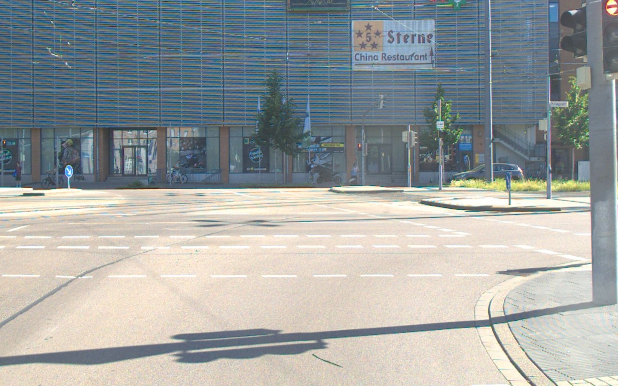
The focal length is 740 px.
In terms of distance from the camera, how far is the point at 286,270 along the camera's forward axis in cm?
1060

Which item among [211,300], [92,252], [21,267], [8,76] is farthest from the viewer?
[8,76]

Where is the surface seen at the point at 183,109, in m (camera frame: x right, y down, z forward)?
(-10.59, -6.69, 61.97)

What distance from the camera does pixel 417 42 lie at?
62.6 meters

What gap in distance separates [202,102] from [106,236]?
4856 cm

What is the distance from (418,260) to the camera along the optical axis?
38.8 ft

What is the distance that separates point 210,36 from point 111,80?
9146 millimetres

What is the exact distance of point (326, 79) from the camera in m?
62.3

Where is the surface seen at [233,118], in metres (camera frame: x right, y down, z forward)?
(-6.31, -5.94, 62.07)

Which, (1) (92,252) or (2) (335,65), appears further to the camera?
(2) (335,65)

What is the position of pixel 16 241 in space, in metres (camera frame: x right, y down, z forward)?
(-5.36, 0.86, 13.40)

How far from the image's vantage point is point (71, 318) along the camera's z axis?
7.21m

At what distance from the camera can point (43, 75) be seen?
201 feet

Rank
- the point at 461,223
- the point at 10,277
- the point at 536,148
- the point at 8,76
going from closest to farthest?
1. the point at 10,277
2. the point at 461,223
3. the point at 8,76
4. the point at 536,148

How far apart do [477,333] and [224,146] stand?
5655 centimetres

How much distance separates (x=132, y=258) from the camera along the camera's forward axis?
37.7 feet

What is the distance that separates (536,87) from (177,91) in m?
32.8

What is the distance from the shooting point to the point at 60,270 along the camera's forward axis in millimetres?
10138

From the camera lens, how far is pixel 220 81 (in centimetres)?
6192

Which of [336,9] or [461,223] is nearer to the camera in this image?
[461,223]

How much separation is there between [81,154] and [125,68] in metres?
7.97

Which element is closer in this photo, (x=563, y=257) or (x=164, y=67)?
(x=563, y=257)

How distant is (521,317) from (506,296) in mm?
1318
